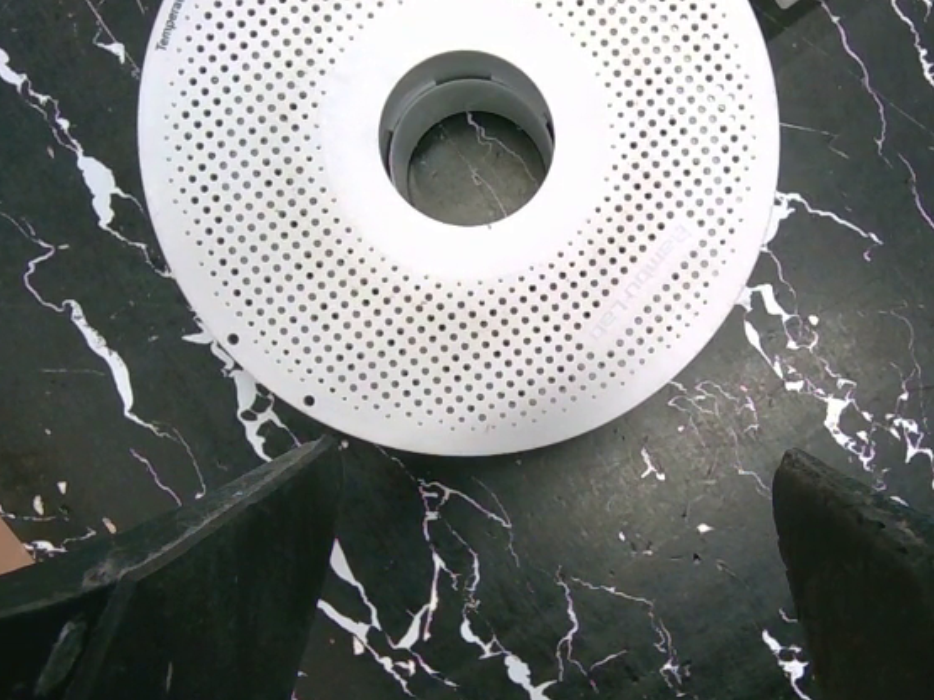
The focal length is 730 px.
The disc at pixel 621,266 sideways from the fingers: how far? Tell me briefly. Roughly 2.0 centimeters right.
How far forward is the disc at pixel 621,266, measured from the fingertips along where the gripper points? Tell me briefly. That'd be 9.1 centimeters.
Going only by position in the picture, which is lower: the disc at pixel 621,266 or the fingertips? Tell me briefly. In the picture, the fingertips appear lower than the disc at pixel 621,266.
